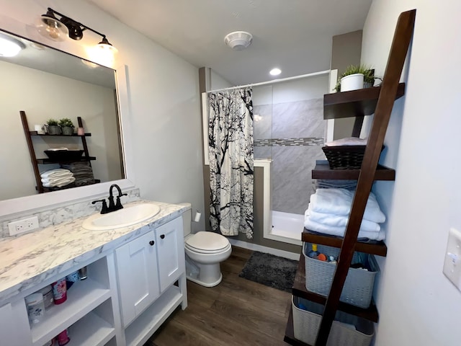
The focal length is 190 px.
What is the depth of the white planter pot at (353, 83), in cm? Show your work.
Endpoints: (340, 84), (363, 80)
True size ≈ 11.1 cm
Size in pixels = √((363 - 340)² + (84 - 80)²) = 23 px
Depth = focal length × true size / size in pixels = 190 × 11.1 / 23 = 91.7 cm
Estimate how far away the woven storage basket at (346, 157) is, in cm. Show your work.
Endpoints: (321, 148), (366, 147)
True size ≈ 20.4 cm
Size in pixels = √((366 - 321)² + (148 - 147)²) = 45 px
Depth = focal length × true size / size in pixels = 190 × 20.4 / 45 = 86.1 cm
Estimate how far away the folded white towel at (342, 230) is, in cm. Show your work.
Endpoints: (303, 223), (384, 238)
True size ≈ 38.6 cm
Size in pixels = √((384 - 303)² + (238 - 223)²) = 82 px
Depth = focal length × true size / size in pixels = 190 × 38.6 / 82 = 89.4 cm
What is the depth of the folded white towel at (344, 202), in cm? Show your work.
Endpoints: (309, 201), (385, 215)
True size ≈ 36.5 cm
Size in pixels = √((385 - 309)² + (215 - 201)²) = 77 px
Depth = focal length × true size / size in pixels = 190 × 36.5 / 77 = 90.1 cm
